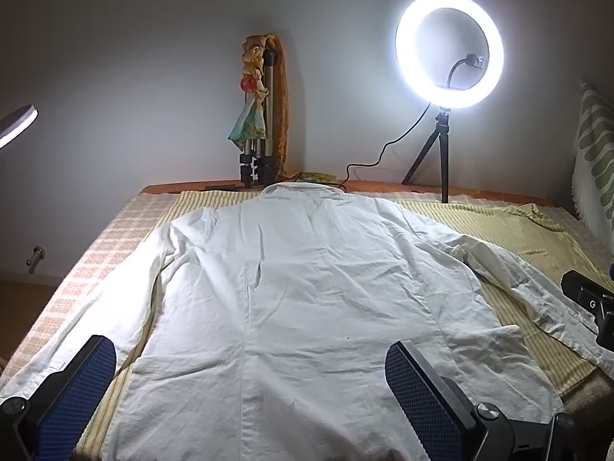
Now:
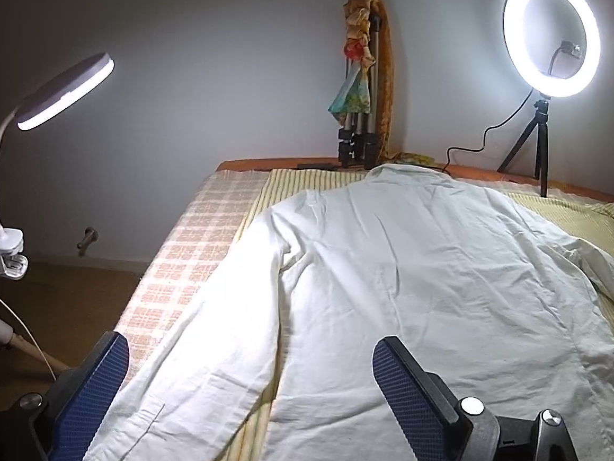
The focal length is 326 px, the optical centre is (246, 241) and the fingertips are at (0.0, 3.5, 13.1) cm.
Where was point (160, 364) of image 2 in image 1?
[66, 335]
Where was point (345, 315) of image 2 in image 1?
[204, 299]
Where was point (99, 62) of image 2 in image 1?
[27, 113]
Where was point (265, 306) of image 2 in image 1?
[142, 292]
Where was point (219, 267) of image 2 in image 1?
[117, 267]
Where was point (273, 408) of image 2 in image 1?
[135, 364]
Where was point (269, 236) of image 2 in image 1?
[158, 242]
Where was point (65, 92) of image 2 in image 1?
out of view
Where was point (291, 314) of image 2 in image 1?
[164, 300]
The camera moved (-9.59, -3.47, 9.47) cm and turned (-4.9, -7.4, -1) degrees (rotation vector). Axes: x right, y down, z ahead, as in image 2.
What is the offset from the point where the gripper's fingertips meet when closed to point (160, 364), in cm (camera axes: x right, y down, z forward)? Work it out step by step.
Same point in image 1: (66, 335)
Lens distortion: too large to triangulate
Depth ~ 29.1 cm
Right of the camera ~ -8.3 cm
Down from the camera ~ 11.8 cm
Offset = (right, down, depth) - fingertips = (-8.3, 11.8, 29.1) - (0.0, 3.5, 13.1) = (-8.3, 8.3, 16.0) cm
Is that point where the fingertips would close? no
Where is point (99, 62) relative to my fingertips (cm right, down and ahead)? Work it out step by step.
Same point in image 1: (27, 113)
Lens distortion: too large to triangulate
Depth ~ 21.0 cm
Right of the camera ~ -11.6 cm
Down from the camera ~ -14.1 cm
Offset = (right, down, depth) - fingertips = (-11.6, -14.1, 21.0) - (0.0, 3.5, 13.1) = (-11.6, -17.6, 7.9) cm
Is that point where the fingertips would close? no
